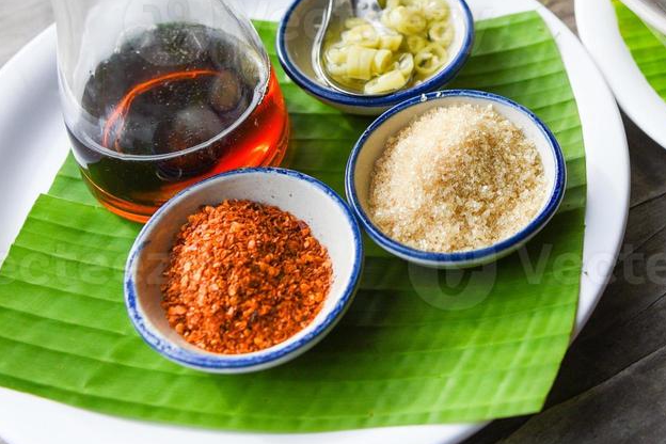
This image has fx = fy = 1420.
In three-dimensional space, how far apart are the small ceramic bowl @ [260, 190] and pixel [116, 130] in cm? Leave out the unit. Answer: 4.9
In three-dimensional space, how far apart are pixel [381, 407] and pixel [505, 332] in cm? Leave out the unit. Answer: 4.2
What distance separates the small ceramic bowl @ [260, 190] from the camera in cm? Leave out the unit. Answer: 43.7
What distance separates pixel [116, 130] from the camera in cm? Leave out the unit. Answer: 44.0
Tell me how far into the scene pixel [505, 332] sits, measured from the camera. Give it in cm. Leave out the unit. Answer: 41.5
